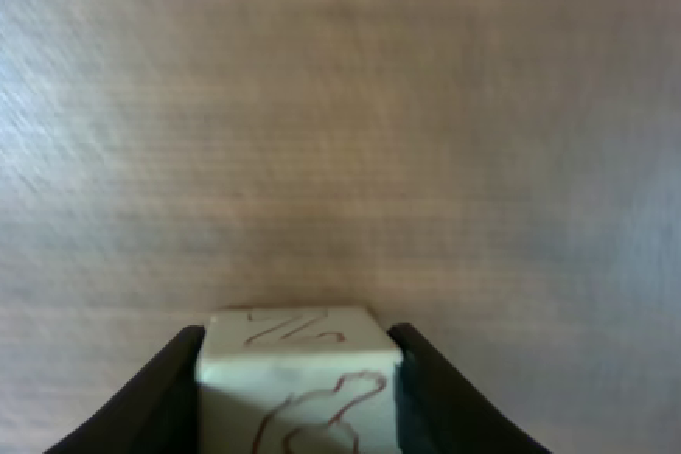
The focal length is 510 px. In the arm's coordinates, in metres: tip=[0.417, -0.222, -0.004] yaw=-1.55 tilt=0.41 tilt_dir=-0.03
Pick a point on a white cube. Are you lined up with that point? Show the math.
White cube: at (297, 366)
Going straight down, the gripper lands at: (300, 354)
Gap right in the image ~ -0.001 m
Gap up in the image ~ 0.006 m (as if seen from straight overhead; perspective puts the point's pixel below the landing spot)
Image right, in the arm's axes = (cos(yaw), sin(yaw)) = (cos(-1.55), sin(-1.55)) = (0.021, -1.000)
Image up, in the arm's axes = (-sin(yaw), cos(yaw)) = (1.000, 0.021)
Move = gap right * image right + gap up * image up = -0.001 * (0.021, -1.000) + 0.006 * (1.000, 0.021) = (0.006, 0.001) m
Target = tip + move = (0.417, -0.222) + (0.006, 0.001) = (0.423, -0.221) m
Distance to move = sqrt(0.006**2 + 0.001**2) = 0.006 m
Lined up (within 0.02 m)? 0.006 < 0.02, so yes
